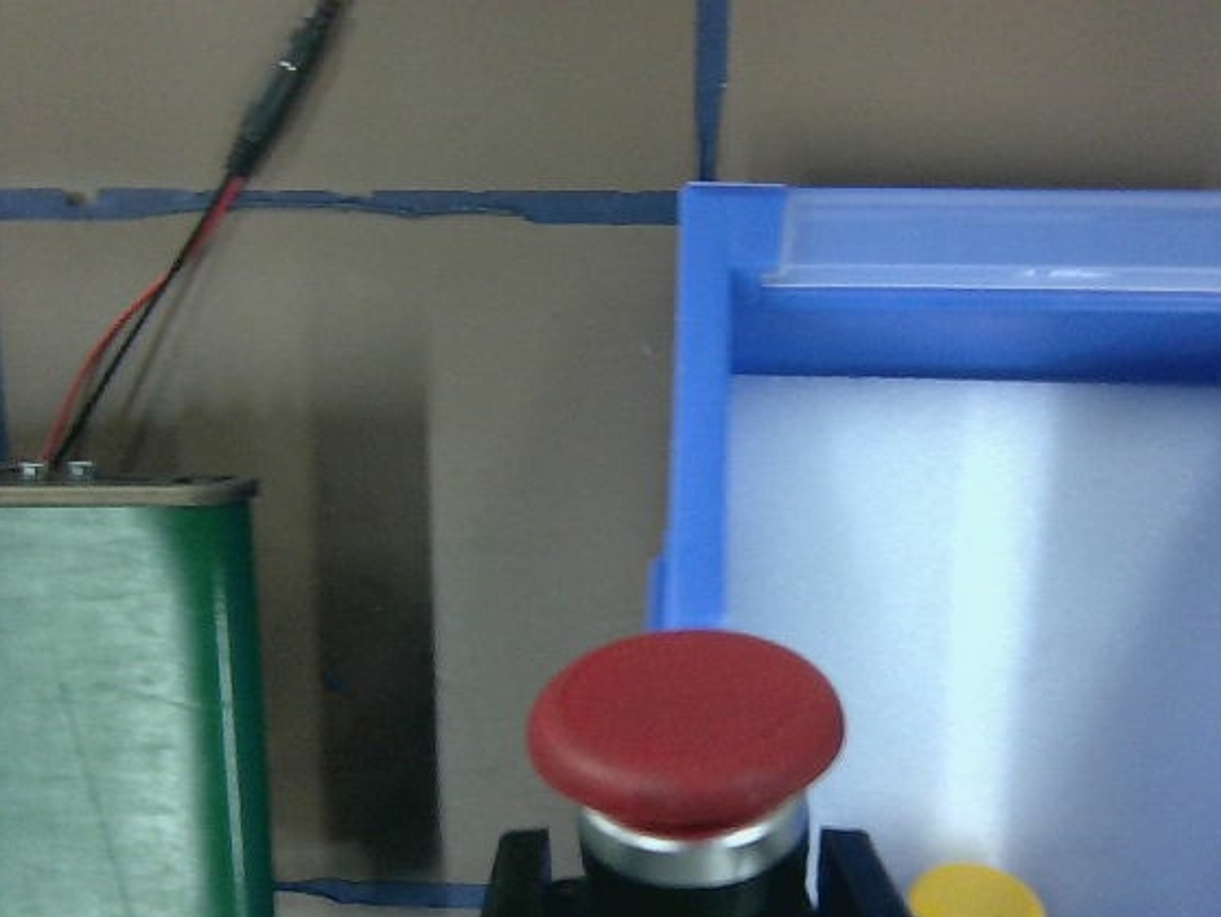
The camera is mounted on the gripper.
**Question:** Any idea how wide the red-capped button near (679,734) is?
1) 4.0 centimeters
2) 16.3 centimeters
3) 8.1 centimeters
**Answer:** 1) 4.0 centimeters

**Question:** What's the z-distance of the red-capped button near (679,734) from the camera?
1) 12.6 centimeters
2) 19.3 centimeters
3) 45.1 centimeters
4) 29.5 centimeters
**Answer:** 1) 12.6 centimeters

